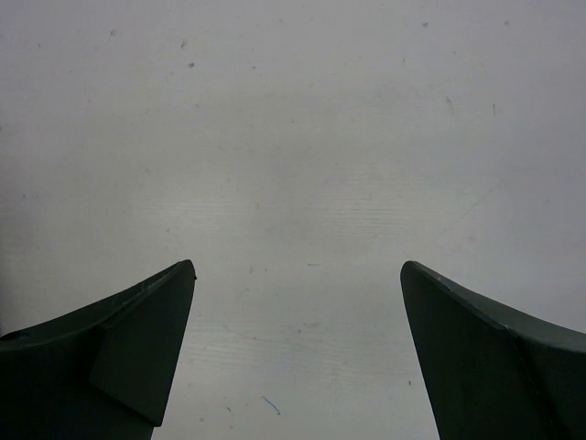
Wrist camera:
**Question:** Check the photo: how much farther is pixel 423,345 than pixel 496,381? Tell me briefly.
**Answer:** Compared with pixel 496,381, pixel 423,345 is farther from the lens by 0.047 meters.

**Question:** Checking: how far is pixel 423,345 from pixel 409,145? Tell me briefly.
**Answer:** The actual distance between pixel 423,345 and pixel 409,145 is close to 0.263 meters.

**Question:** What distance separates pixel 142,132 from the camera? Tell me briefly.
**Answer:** The estimated depth of pixel 142,132 from the camera is 0.398 meters.

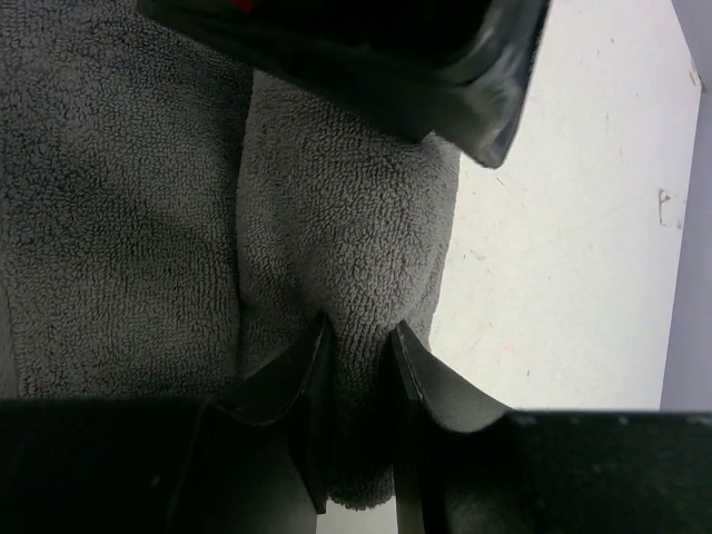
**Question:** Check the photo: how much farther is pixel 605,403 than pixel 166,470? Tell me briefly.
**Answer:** Compared with pixel 166,470, pixel 605,403 is farther from the lens by 0.391 meters.

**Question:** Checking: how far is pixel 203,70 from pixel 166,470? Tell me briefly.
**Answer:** The actual distance between pixel 203,70 and pixel 166,470 is close to 0.165 meters.

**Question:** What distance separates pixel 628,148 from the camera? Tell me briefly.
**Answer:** The estimated depth of pixel 628,148 from the camera is 0.456 meters.

